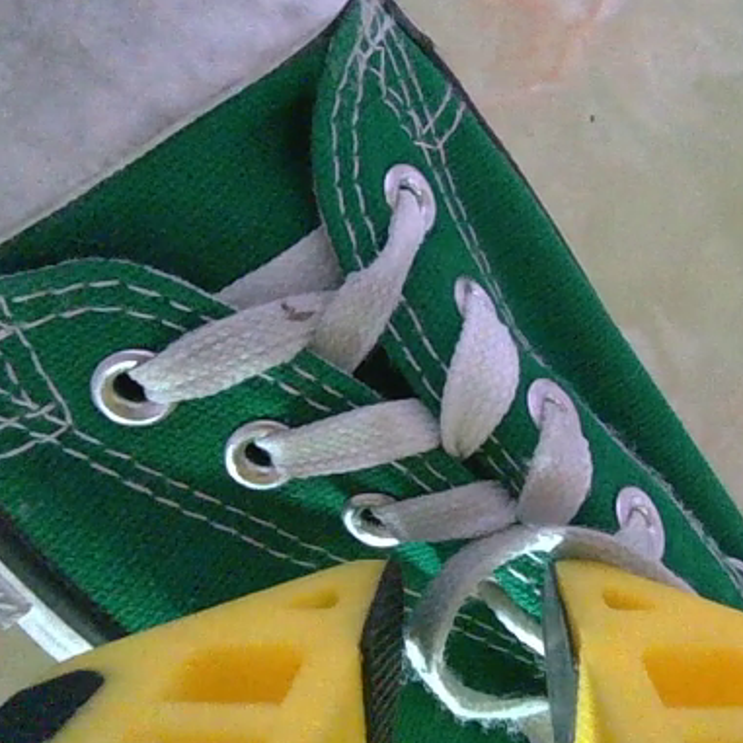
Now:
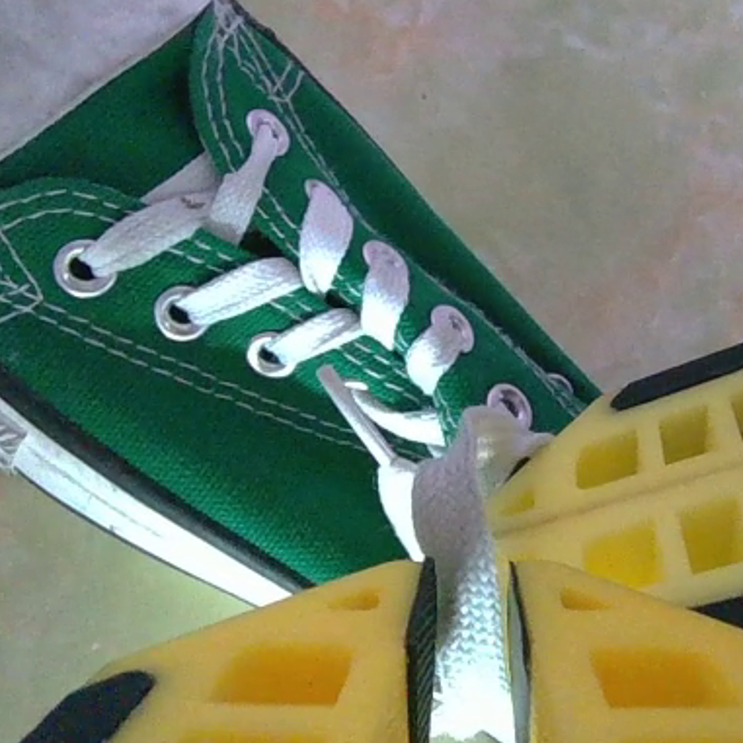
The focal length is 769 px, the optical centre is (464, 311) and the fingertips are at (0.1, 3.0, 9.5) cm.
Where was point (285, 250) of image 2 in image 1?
[420, 390]
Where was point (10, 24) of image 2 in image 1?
[64, 16]
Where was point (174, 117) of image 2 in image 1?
[282, 173]
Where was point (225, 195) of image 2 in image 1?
[346, 304]
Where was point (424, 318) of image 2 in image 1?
[607, 513]
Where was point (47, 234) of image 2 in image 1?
[86, 340]
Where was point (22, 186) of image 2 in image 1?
[56, 269]
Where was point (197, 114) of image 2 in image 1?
[319, 175]
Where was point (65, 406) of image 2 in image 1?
[88, 580]
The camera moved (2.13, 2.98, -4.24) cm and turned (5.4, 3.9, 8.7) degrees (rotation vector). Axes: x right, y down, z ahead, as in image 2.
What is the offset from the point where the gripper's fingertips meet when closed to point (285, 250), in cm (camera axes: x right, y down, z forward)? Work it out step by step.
In image 1: (420, 390)
Lens distortion: small
Corrected for the turn = (420, 390) rotated by (-5.4, -3.9, -8.7) degrees = (385, 475)
Shift in y = 475 − 250 = 225 px
Pixels from centre = 475 − 311 = 164 px
Depth = (focal length × move down − pixels from centre × move ahead) / shift = (769 × 2.98 − 164 × (-4.24)) / 225 = (2291.62 − (-695.36)) / 225 = 2986.98 / 225 = 13.3 cm
Right of the camera = (x − centre x) × depth / focal length = (285 − 464) × 13.3 / 769 = -3.1 cm
Down from the camera = (y − centre y) × depth / focal length = (250 − 311) × 13.3 / 769 = -1.1 cm
From the fingertips = (right, down, depth) − fingertips = (-3.1, -1.1, 13.3) − (0.1, 3.0, 9.5) = (-3.2, -4.1, 3.8) cm
Between the fingers? no
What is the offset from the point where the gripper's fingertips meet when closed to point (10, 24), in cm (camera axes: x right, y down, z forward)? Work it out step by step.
In image 1: (64, 16)
Lens distortion: small
Corrected for the turn = (64, 16) rotated by (-5.4, -3.9, -8.7) degrees = (-28, 154)
Shift in y = 154 − 24 = 130 px
Pixels from centre = 154 − 311 = -157 px
Depth = (focal length × move down − pixels from centre × move ahead) / shift = (769 × 2.98 − (-157) × (-4.24)) / 130 = (2291.62 − 665.68) / 130 = 1625.94 / 130 = 12.5 cm
Right of the camera = (x − centre x) × depth / focal length = (10 − 464) × 12.5 / 769 = -7.4 cm
Down from the camera = (y − centre y) × depth / focal length = (24 − 311) × 12.5 / 769 = -4.7 cm
From the fingertips = (right, down, depth) − fingertips = (-7.4, -4.7, 12.5) − (0.1, 3.0, 9.5) = (-7.5, -7.7, 3.0) cm
Between the fingers? no
